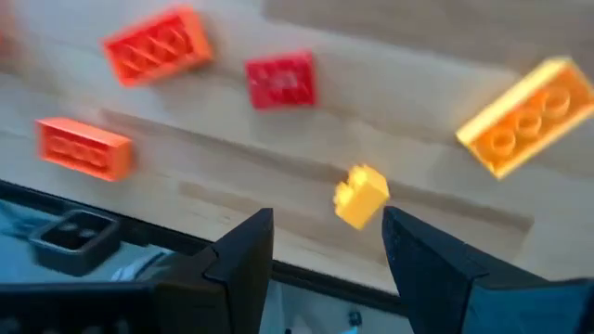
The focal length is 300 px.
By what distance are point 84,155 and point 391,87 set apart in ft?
0.765

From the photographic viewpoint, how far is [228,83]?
214 mm

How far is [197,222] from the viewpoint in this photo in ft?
0.848

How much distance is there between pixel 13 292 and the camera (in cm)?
3.6

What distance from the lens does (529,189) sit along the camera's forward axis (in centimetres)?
20.6

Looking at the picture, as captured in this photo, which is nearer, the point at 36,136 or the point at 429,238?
the point at 429,238

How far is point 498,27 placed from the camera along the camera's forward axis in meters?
0.178

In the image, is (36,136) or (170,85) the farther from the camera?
(36,136)

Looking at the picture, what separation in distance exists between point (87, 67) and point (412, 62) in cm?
23.7

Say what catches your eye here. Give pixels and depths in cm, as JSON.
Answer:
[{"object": "red block", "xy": [281, 79], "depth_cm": 19.3}, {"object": "small yellow block", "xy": [360, 194], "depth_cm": 19.2}]

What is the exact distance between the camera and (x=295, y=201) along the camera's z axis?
237 mm

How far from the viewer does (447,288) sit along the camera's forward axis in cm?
6.7

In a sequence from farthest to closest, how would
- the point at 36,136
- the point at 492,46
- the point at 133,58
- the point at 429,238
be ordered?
the point at 36,136, the point at 133,58, the point at 492,46, the point at 429,238

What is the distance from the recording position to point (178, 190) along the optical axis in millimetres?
251

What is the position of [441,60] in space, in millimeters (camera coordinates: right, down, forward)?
(88, -68, 188)

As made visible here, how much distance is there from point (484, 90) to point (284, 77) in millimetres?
128

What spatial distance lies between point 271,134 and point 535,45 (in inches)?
6.87

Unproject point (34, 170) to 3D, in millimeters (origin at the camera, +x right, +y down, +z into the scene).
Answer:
(-241, 2, 269)
